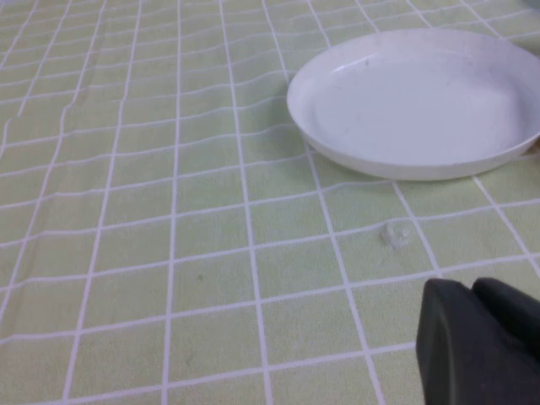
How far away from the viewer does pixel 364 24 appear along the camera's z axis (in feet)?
1.625

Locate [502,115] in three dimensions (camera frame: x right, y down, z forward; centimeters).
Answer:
(16.3, -6.8, 35.7)

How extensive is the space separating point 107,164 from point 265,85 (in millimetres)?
147

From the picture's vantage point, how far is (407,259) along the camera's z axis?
0.909 feet

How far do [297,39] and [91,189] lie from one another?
0.251 m

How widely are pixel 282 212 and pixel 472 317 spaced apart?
227mm

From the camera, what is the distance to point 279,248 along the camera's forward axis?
0.295m

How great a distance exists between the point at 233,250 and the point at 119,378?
0.305ft

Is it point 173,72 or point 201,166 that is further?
point 173,72

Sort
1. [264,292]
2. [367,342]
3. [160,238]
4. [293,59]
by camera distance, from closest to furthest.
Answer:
[367,342], [264,292], [160,238], [293,59]

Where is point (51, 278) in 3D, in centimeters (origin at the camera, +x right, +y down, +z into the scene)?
(-12.6, 3.7, 30.0)

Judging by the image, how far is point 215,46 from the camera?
1.645ft

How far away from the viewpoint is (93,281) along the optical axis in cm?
29.4

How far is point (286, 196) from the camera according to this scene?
0.327 metres

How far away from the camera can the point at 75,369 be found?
25.3 centimetres

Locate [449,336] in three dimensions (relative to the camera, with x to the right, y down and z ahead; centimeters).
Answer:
(3.0, 2.0, 8.5)

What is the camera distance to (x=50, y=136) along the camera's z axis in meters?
0.418

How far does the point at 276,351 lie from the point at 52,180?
22.2 centimetres

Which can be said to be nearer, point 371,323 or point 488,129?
point 371,323

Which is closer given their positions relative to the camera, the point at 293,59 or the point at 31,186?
the point at 31,186

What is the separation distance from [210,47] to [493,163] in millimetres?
302

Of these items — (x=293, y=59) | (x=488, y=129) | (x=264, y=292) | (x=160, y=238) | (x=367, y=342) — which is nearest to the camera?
(x=367, y=342)

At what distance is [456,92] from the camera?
0.386 metres
